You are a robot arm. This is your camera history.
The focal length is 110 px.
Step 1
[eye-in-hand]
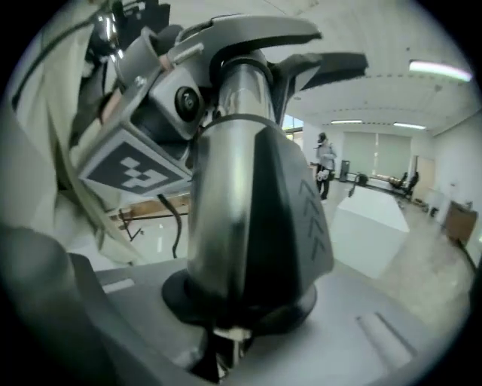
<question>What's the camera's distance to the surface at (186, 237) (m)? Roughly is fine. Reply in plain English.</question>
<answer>The depth is 1.4 metres.</answer>
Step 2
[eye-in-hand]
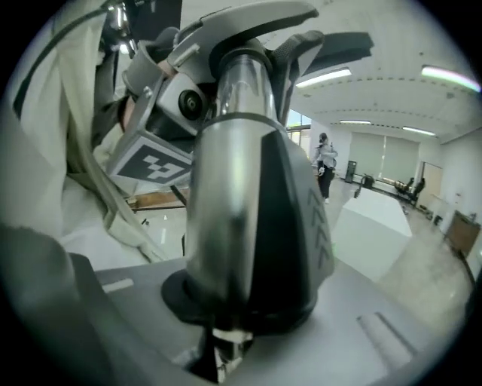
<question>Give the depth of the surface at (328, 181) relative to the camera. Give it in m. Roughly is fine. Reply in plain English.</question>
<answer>Roughly 2.1 metres.</answer>
